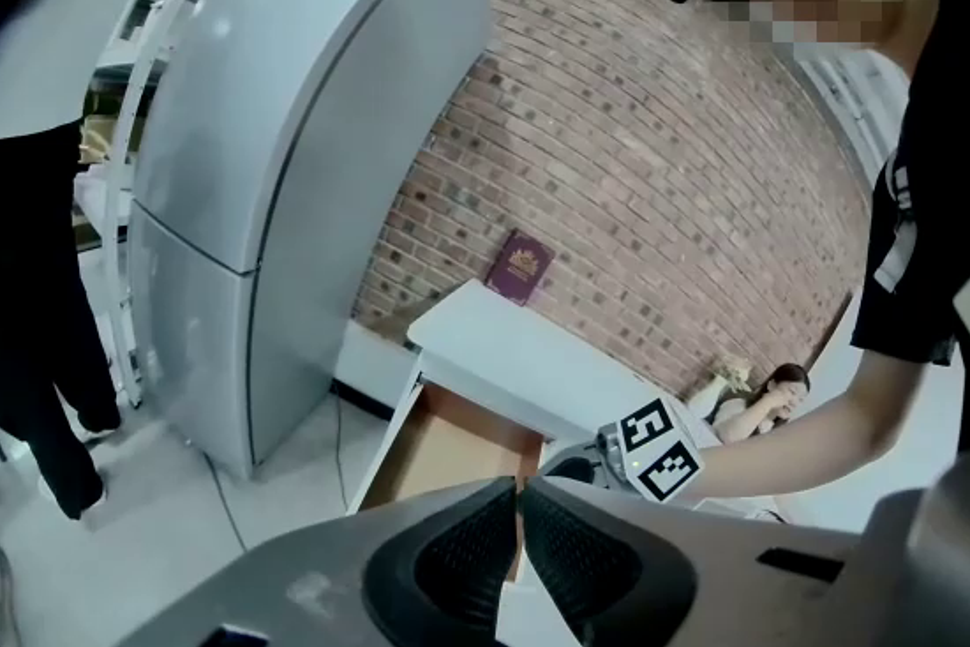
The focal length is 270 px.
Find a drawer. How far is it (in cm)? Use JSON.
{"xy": [447, 450], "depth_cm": 54.0}
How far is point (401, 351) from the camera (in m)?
0.983
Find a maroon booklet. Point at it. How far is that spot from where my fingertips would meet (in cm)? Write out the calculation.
Where the fingertips would meet: pixel (531, 474), depth ≈ 11.0 cm
Maroon booklet: pixel (519, 268), depth ≈ 84.5 cm
Forward = object depth - fingertip depth = 84.5 - 11.0 = 73.5 cm
Right of the fingertips ≈ 1.3 cm
Down from the fingertips ≈ -32.1 cm
Distance = sqrt(forward^2 + right^2 + down^2) = sqrt(73.5^2 + 1.3^2 + (-32.1)^2) = 80.2 cm
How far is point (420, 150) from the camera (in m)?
0.722
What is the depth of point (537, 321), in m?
0.865
